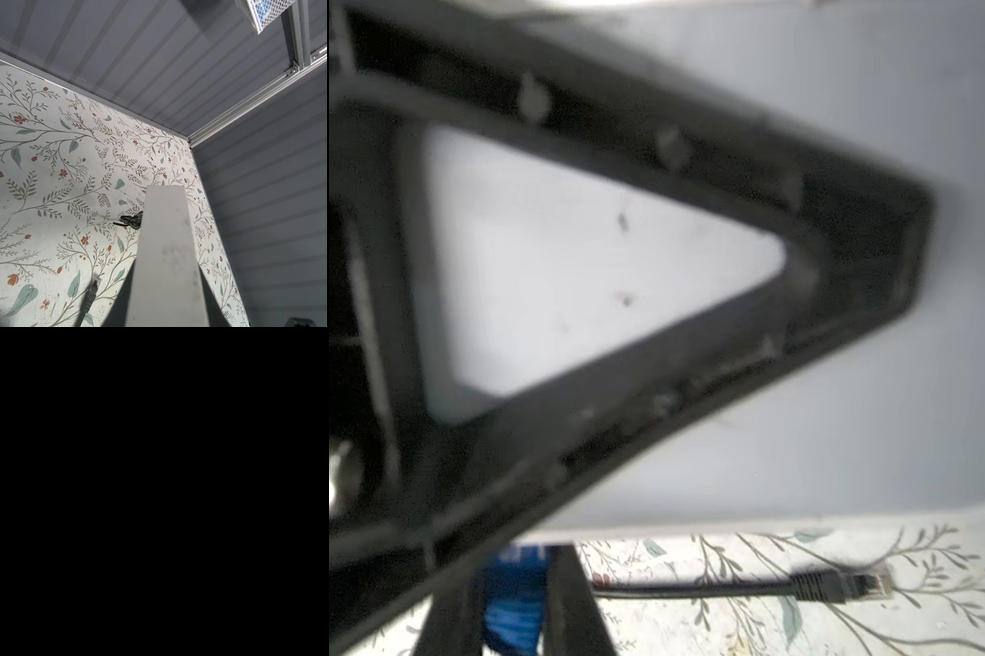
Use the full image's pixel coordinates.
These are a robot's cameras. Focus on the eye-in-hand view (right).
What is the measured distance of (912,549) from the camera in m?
0.28

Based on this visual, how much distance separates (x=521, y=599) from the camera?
7.2cm

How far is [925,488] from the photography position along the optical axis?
0.08 m

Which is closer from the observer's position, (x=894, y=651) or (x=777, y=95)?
(x=777, y=95)

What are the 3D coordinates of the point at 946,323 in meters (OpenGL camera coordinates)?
(0.035, 0.001, -0.072)

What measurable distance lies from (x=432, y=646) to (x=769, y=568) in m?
0.25

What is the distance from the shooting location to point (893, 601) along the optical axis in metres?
0.28

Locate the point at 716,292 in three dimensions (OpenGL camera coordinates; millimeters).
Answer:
(7, 4, -61)

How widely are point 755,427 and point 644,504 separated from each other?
1.9 cm

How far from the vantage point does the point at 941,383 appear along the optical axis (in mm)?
75

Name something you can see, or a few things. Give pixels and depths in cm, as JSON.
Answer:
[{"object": "blue plug", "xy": [508, 605], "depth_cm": 7.0}]

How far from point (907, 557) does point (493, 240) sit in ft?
0.96

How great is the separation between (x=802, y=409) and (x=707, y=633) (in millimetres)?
247

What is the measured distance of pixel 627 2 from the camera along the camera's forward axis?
0.05 meters

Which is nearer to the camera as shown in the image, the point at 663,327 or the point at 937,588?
the point at 663,327

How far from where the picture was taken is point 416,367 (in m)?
0.05

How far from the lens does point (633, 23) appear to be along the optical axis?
0.160ft
